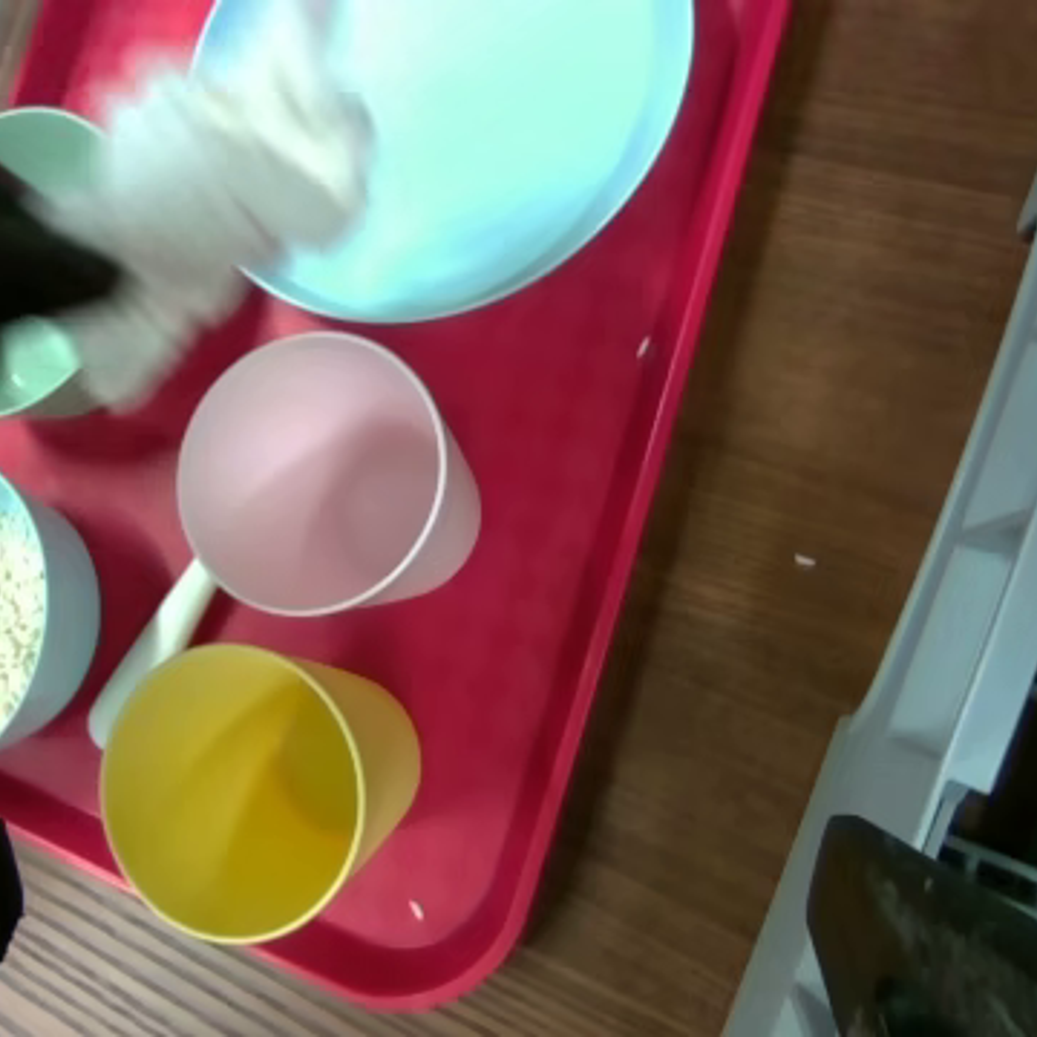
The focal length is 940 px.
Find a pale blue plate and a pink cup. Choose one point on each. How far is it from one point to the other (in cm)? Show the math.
Pale blue plate: pixel (522, 90), depth: about 33.0 cm
Pink cup: pixel (326, 485), depth: about 25.6 cm
Gap across the image: about 15.6 cm
Depth gap = 33.0 - 25.6 = 7.4 cm
Distance = sqrt(gap across the image^2 + depth gap^2) = sqrt(15.6^2 + 7.4^2) = 17.3 cm
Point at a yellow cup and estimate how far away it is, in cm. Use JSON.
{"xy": [260, 761], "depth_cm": 31.2}
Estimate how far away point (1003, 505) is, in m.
0.20
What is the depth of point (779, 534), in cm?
28.7
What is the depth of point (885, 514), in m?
0.28
